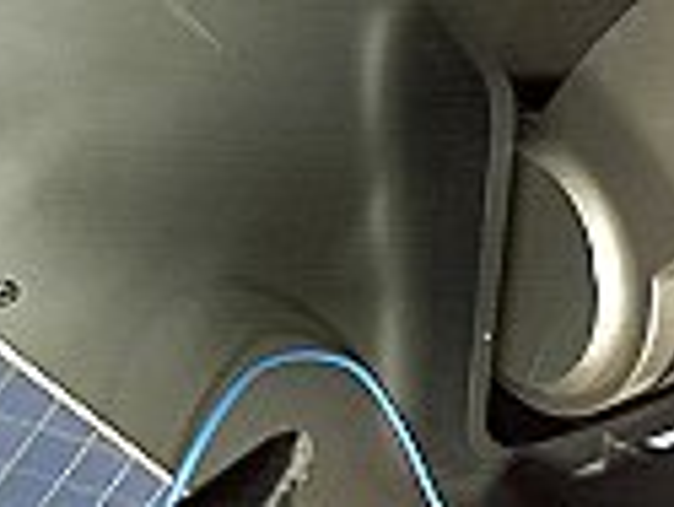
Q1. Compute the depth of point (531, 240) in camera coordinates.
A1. about 18 cm

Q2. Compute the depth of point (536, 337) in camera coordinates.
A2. about 19 cm

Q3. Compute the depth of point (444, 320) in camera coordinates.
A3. about 21 cm

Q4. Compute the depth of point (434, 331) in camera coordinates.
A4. about 22 cm

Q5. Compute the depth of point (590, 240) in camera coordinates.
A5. about 16 cm

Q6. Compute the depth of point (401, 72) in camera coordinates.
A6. about 20 cm

